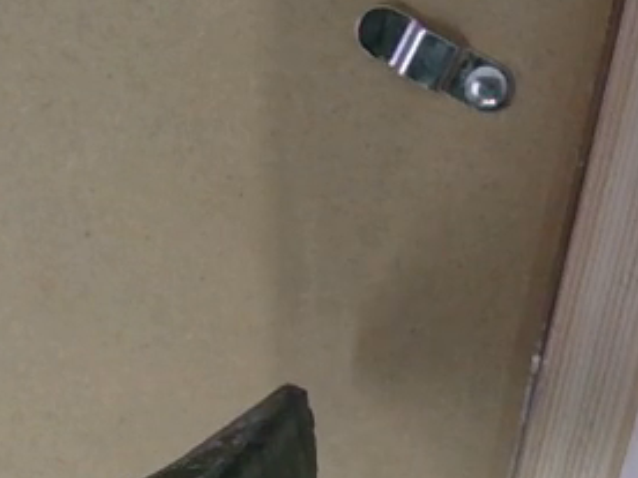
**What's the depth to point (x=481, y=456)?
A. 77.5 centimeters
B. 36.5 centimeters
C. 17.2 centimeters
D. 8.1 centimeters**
C.

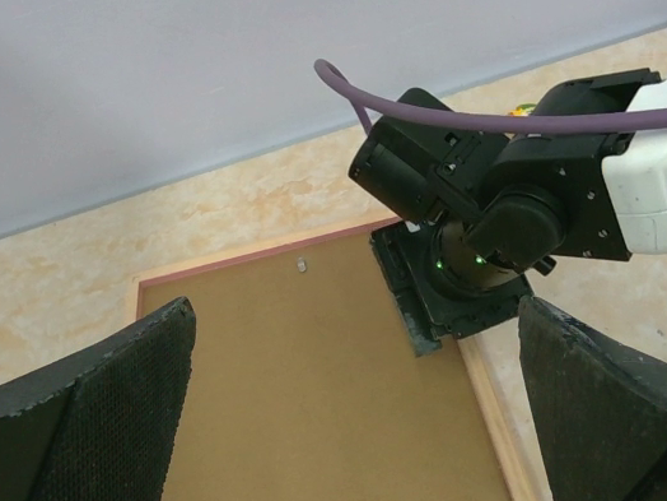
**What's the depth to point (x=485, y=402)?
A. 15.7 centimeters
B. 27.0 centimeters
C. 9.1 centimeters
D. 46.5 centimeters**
D.

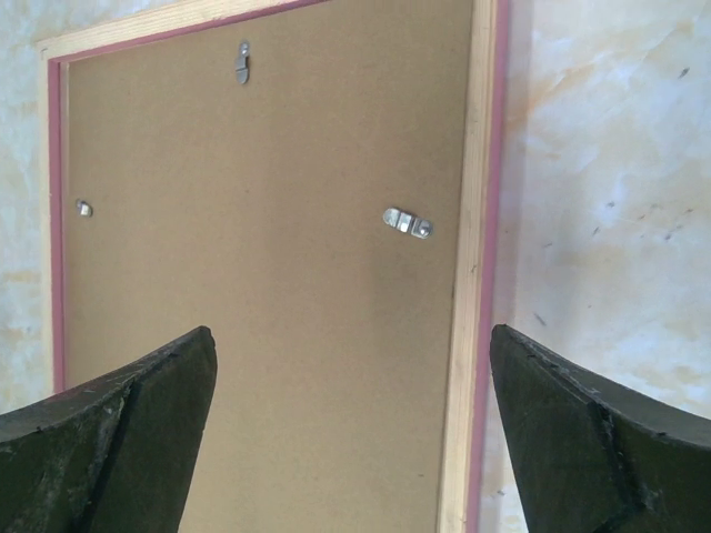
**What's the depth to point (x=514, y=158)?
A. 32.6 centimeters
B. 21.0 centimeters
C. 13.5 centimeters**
B.

